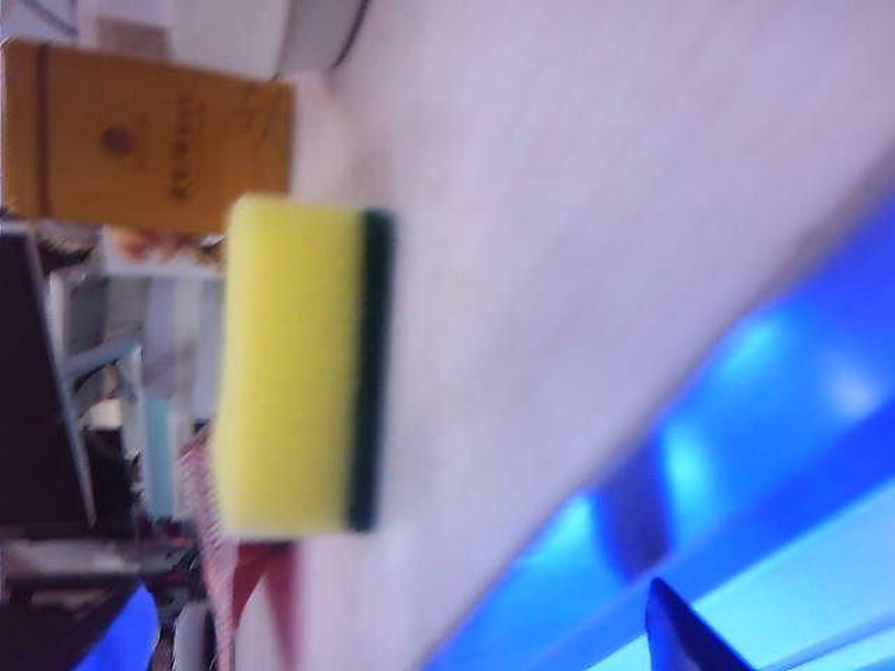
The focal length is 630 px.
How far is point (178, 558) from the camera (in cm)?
115.1
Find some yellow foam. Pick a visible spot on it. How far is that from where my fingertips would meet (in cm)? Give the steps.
Where the fingertips would meet: at (396, 581), depth ≈ 9.6 cm
Yellow foam: at (284, 425), depth ≈ 13.4 cm
Forward = object depth - fingertip depth = 13.4 - 9.6 = 3.8 cm
Right of the fingertips ≈ -2.7 cm
Down from the fingertips ≈ -1.8 cm
Straight-line distance = sqrt(forward^2 + right^2 + down^2) = sqrt(3.8^2 + (-2.7)^2 + (-1.8)^2) = 5.0 cm
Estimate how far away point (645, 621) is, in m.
0.089
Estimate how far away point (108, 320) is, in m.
0.696
